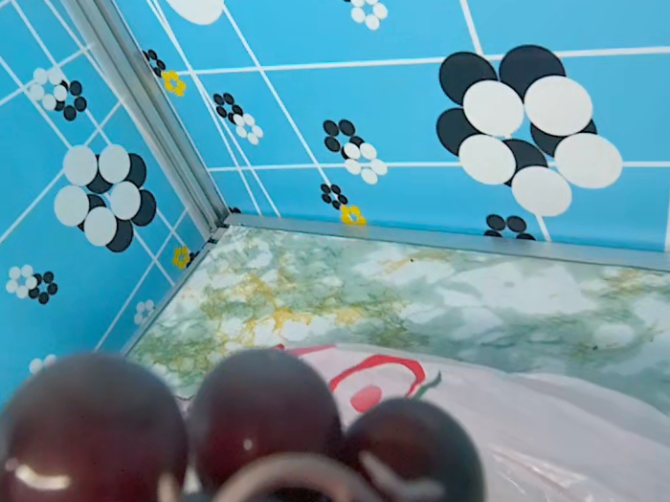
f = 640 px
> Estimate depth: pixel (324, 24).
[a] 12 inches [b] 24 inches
b
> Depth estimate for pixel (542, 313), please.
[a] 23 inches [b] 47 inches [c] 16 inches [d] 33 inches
a
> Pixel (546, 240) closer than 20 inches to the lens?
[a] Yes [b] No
b
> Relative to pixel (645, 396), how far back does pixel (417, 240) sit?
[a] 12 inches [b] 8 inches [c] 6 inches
b
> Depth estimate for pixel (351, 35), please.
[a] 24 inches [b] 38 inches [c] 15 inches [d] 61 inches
a
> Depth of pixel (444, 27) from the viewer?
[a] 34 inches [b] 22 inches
b
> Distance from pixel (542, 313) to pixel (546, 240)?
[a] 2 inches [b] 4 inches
b
